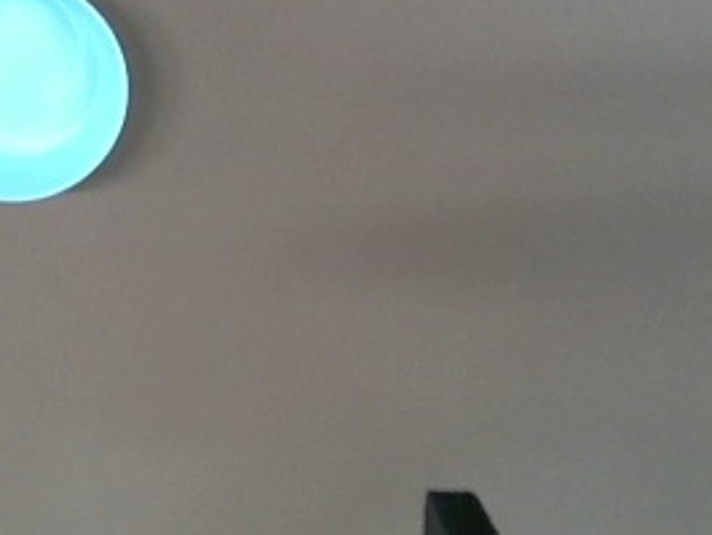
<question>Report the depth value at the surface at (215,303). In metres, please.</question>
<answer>Somewhere near 0.610 m.</answer>
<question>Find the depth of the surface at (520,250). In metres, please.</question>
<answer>Somewhere near 0.632 m.</answer>
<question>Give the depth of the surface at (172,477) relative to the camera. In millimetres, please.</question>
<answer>I'd estimate 649 mm.</answer>
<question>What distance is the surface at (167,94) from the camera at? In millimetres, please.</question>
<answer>Maybe 559 mm.</answer>
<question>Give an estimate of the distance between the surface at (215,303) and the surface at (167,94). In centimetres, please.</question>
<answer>approx 12.8 cm</answer>
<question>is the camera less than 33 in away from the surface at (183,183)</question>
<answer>Yep.</answer>
